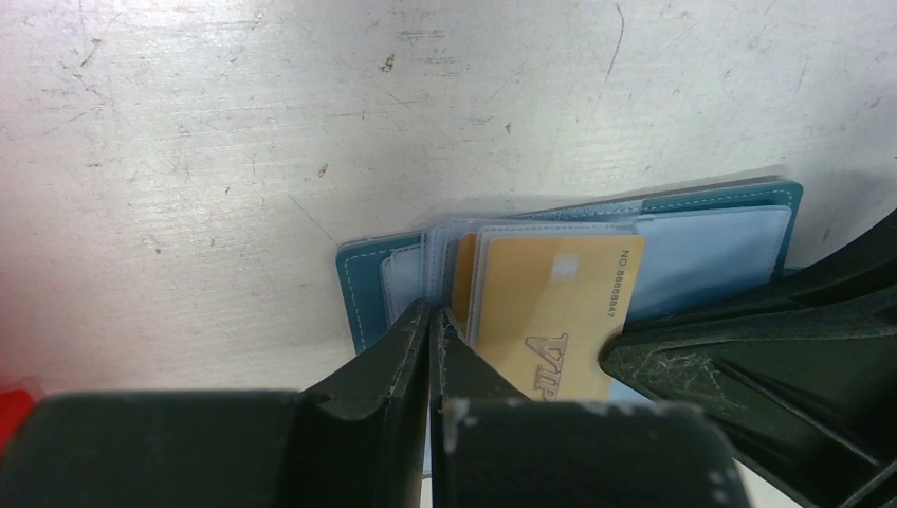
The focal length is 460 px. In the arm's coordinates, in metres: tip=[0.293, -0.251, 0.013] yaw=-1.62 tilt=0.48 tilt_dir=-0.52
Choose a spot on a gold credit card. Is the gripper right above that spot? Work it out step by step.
Gold credit card: pixel (550, 312)
Spot straight below the gripper: (426, 299)
Error right in the picture ~ 0.040 m
Error up in the picture ~ -0.002 m
Picture right, in the arm's axes = (cos(yaw), sin(yaw)) = (cos(-1.62), sin(-1.62)) = (-0.049, -0.999)
Picture up, in the arm's axes = (-sin(yaw), cos(yaw)) = (0.999, -0.049)
Move = error right * picture right + error up * picture up = 0.040 * (-0.049, -0.999) + (-0.002) * (0.999, -0.049) = (-0.004, -0.040) m
Target = tip + move = (0.293, -0.251) + (-0.004, -0.040) = (0.289, -0.291) m
Distance to move = sqrt((-0.004)**2 + (-0.040)**2) = 0.040 m
Lined up (within 0.02 m)? 0.040 >= 0.02, so no
